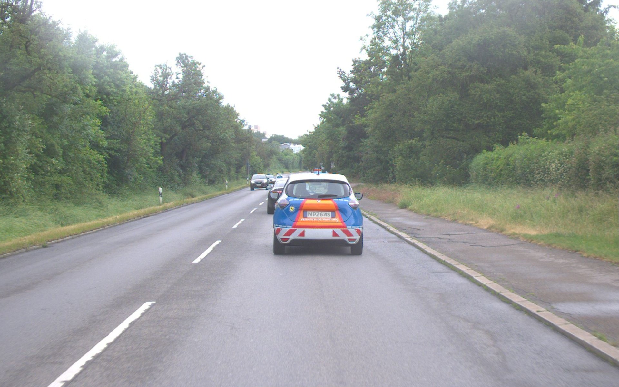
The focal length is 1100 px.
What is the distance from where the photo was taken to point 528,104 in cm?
4973

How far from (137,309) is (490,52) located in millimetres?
40904

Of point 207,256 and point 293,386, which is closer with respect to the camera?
point 293,386

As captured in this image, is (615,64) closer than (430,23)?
Yes

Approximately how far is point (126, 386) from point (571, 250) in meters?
13.0

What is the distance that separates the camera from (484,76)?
2003 inches

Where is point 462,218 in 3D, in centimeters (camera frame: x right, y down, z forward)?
(457, 84, 3263)

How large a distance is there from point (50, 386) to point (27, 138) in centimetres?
3004

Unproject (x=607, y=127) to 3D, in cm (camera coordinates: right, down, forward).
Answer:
(907, -187, 3339)

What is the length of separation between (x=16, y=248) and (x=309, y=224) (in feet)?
24.2

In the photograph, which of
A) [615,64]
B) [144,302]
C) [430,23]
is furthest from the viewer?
[430,23]

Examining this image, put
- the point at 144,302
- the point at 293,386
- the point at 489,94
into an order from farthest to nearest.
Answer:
the point at 489,94 > the point at 144,302 > the point at 293,386

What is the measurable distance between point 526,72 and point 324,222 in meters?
32.3

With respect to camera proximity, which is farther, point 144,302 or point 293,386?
point 144,302

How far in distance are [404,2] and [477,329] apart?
66.2 m

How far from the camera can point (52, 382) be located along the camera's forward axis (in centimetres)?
819

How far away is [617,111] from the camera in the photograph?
32820 millimetres

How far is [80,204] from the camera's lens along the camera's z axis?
148 feet

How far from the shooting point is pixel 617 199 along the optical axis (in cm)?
2492

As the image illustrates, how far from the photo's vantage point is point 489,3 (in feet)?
206

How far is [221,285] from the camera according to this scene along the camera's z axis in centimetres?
1504

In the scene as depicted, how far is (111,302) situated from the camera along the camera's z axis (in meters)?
13.4

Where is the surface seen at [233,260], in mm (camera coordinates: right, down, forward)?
(-1283, 1224, 19189)
